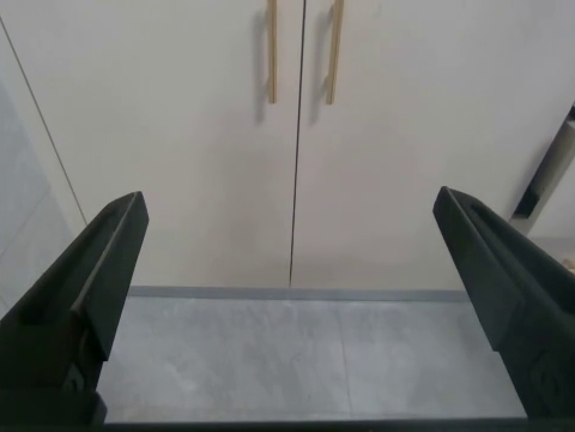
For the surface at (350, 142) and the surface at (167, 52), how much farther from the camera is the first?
103 millimeters
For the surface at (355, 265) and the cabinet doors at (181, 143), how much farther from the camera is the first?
211 millimeters
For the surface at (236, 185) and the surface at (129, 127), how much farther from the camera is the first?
83 millimeters
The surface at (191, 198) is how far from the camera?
648 millimeters
